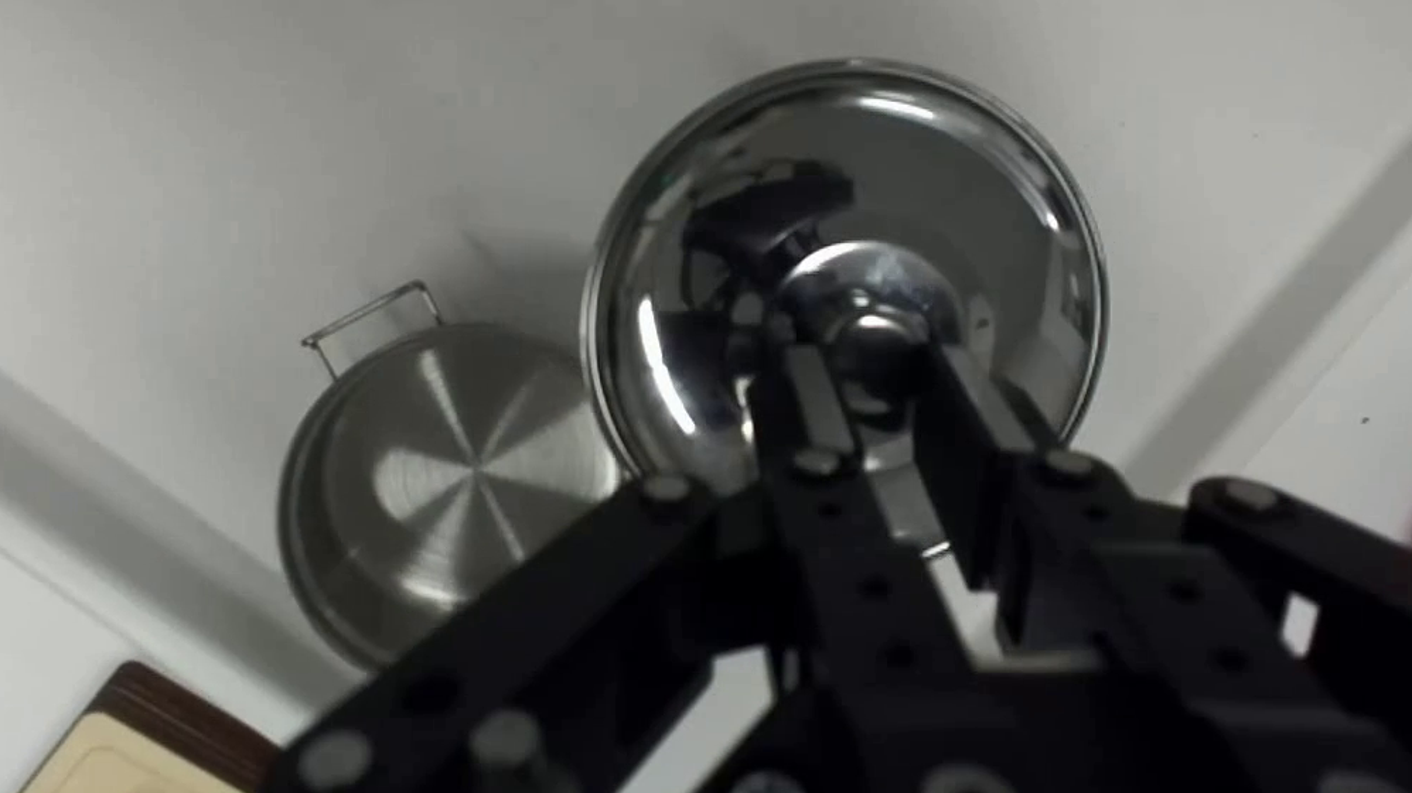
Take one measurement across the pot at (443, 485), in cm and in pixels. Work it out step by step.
True size ≈ 8.9 cm
Edges: (282, 554), (555, 343)
Size in pixels = sqrt((555 - 282)^2 + (554 - 343)^2) = 345 px
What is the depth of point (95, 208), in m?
0.276
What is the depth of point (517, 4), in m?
0.287
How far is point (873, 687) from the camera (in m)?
0.086
